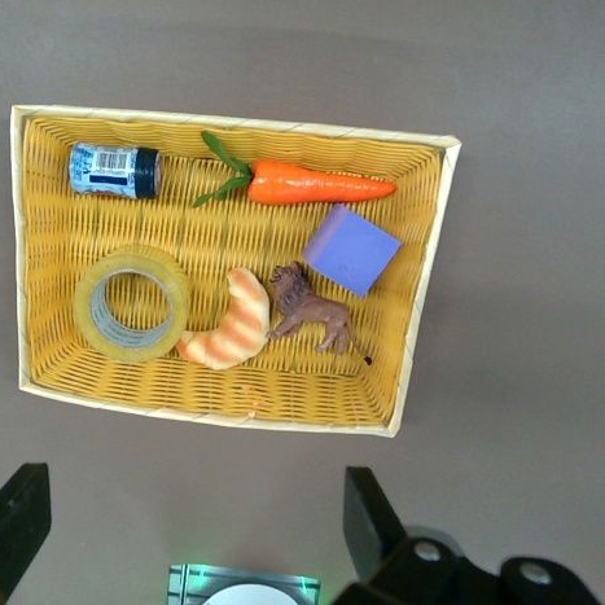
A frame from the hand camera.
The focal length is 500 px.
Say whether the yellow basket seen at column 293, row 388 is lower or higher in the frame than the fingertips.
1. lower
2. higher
2

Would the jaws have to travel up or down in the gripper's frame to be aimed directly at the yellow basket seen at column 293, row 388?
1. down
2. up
1

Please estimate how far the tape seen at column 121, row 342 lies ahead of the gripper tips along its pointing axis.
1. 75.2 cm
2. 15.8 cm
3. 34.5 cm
3

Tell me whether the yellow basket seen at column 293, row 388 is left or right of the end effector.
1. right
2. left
1

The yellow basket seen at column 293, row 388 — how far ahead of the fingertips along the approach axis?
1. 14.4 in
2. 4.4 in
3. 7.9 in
1

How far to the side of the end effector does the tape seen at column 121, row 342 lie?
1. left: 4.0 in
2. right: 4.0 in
1

